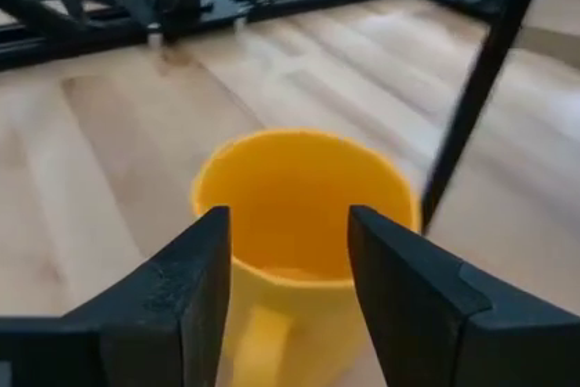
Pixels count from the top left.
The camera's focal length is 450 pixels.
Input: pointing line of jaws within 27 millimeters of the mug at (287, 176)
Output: Nope
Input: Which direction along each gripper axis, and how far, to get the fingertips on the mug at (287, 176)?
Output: 7 millimeters right, 37 millimeters down, 108 millimeters forward
